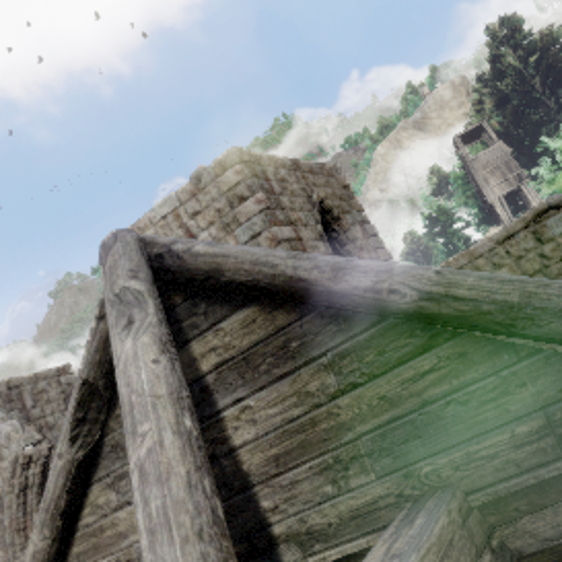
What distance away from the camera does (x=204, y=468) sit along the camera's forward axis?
3.88 m

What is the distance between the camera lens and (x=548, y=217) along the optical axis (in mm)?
12726

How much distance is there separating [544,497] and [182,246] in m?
3.59

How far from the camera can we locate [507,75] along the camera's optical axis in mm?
51094

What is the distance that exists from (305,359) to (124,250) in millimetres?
1888

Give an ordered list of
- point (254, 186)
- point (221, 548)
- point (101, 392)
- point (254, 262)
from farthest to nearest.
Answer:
1. point (254, 186)
2. point (101, 392)
3. point (254, 262)
4. point (221, 548)

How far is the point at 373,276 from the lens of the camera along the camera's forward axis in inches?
202

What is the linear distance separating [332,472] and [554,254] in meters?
8.82

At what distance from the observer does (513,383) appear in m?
4.83

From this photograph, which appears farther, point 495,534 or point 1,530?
point 1,530

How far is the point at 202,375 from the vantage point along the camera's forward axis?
6350mm

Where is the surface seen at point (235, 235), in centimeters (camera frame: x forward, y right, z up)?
(1490, -102, 109)

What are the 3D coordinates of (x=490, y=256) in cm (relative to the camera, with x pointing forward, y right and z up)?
(1334, 427, 56)

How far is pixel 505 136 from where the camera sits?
203 feet

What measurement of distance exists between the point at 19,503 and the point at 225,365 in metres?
15.1

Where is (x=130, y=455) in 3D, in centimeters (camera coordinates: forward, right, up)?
(401, -87, -99)

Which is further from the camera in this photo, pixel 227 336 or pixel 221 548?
pixel 227 336

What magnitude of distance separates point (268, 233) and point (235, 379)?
28.1 feet

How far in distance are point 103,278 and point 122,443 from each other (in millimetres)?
2053

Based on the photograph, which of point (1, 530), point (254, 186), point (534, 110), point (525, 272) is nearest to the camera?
point (525, 272)

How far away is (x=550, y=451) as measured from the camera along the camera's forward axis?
477cm

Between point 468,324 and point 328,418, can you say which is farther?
point 328,418

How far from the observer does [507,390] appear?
487 cm
